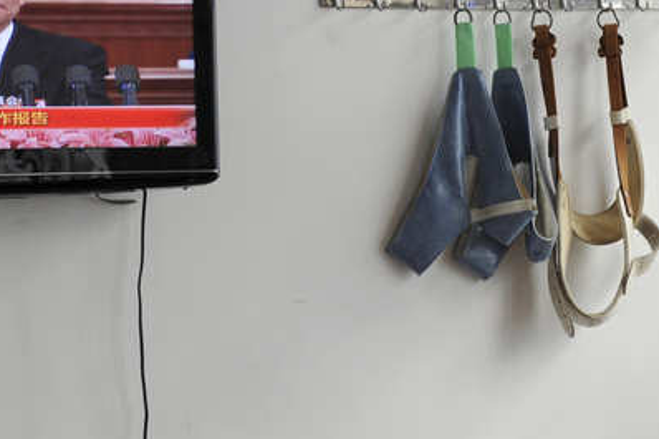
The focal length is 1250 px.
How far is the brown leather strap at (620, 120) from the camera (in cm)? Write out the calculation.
Endpoints: (607, 21), (637, 221)
True size ≈ 37.4 cm
Size in the image = √((637 - 607)² + (221 - 21)²) = 202 px
Distance = focal length × true size / size in the image = 1250 × 37.4 / 202 = 231.4 cm
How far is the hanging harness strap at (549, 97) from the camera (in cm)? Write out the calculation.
Endpoints: (549, 23), (555, 192)
True size ≈ 31.0 cm
Size in the image = √((555 - 549)² + (192 - 23)²) = 169 px
Distance = focal length × true size / size in the image = 1250 × 31.0 / 169 = 229.3 cm
